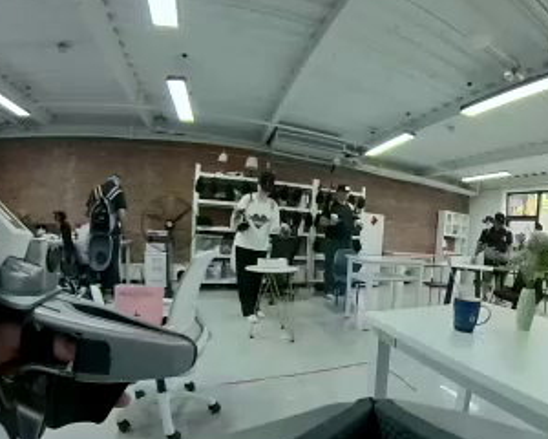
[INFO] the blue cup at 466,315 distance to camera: 24.5 in
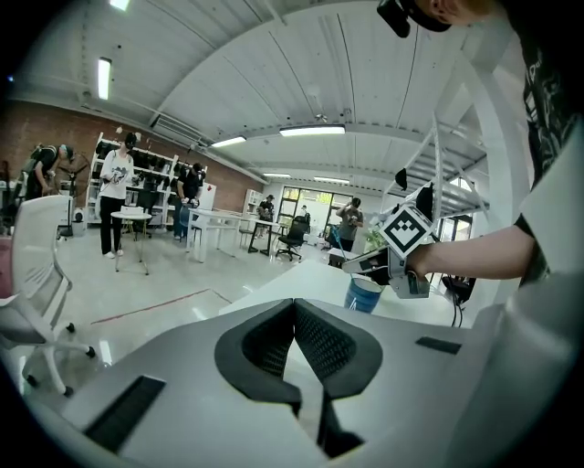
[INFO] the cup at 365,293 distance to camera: 11.0 in
